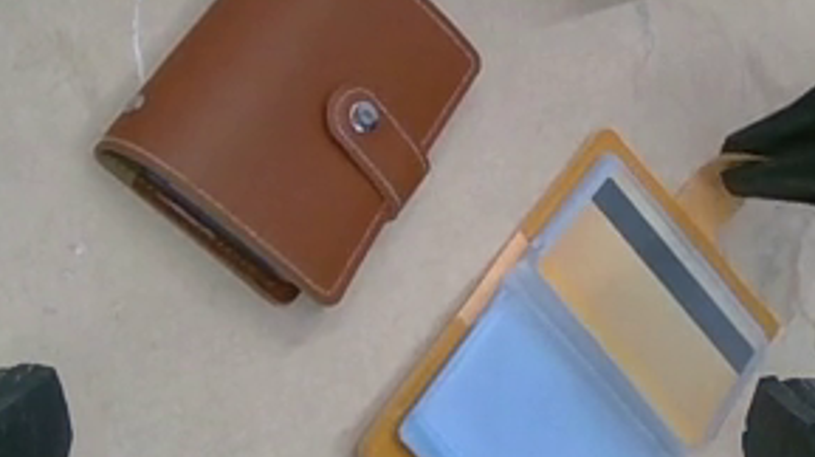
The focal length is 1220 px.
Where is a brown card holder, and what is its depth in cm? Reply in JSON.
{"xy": [277, 131], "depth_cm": 34.4}
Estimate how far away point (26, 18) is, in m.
0.335
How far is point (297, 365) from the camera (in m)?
0.352
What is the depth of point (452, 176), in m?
0.400
